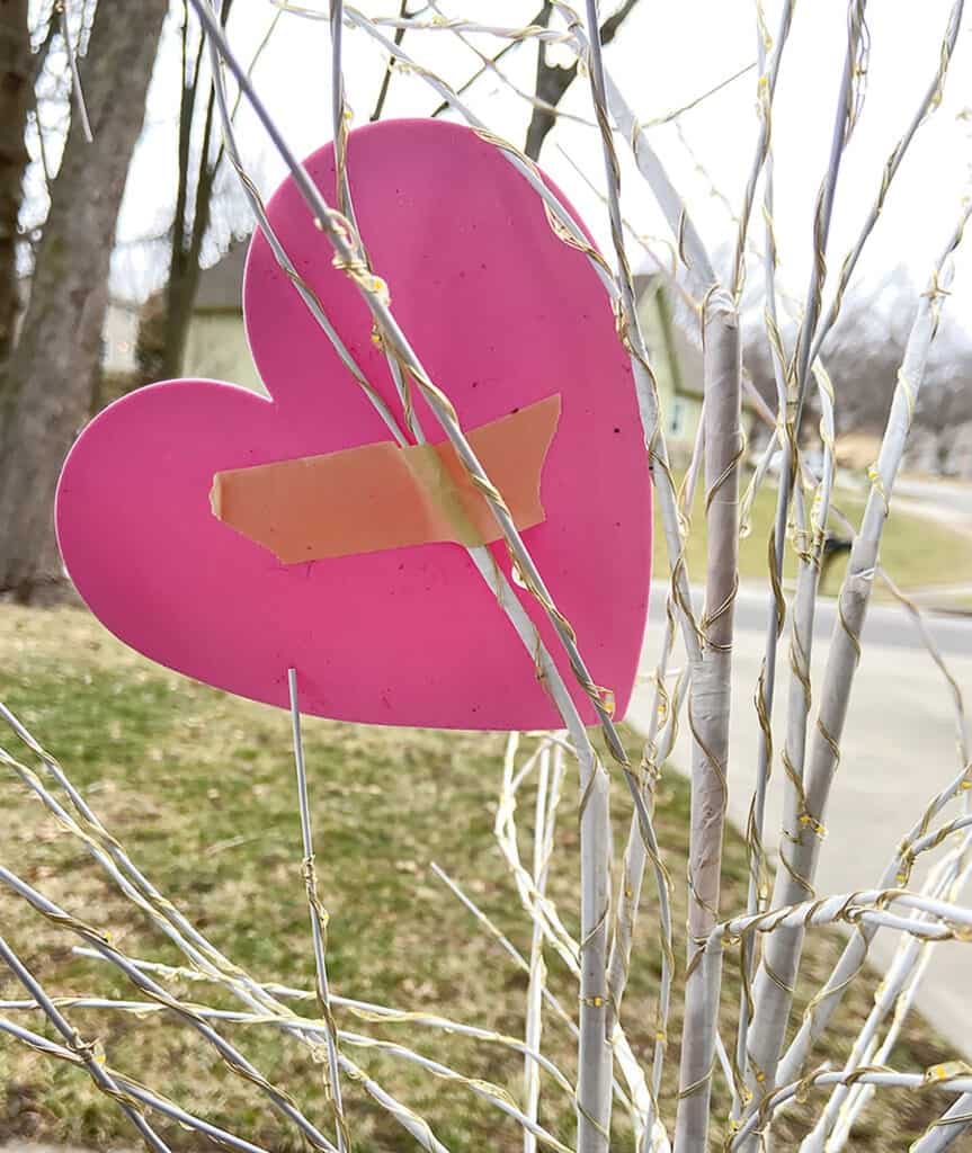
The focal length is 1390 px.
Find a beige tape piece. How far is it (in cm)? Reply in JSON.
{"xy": [390, 491], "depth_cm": 50.3}
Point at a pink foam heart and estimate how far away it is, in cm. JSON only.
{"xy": [407, 595], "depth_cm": 53.9}
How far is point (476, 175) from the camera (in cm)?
50.4
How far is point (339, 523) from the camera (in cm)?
51.5
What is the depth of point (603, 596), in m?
0.541
